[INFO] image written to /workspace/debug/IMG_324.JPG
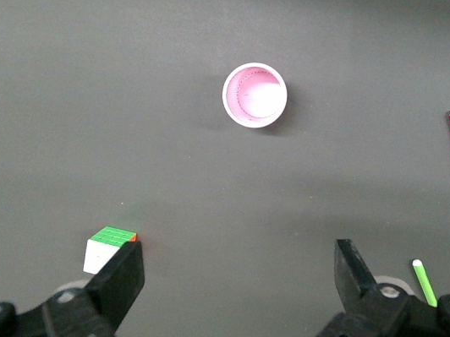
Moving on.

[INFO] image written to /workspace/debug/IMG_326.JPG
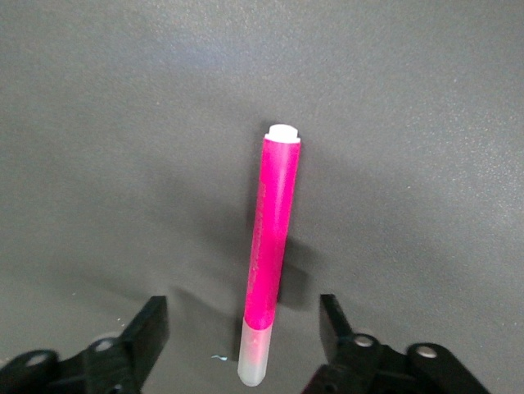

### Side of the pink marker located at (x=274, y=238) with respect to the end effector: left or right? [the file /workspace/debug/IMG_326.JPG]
Hmm, right.

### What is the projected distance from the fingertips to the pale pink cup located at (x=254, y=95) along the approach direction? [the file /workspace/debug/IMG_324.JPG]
Around 38.2 centimetres to go.

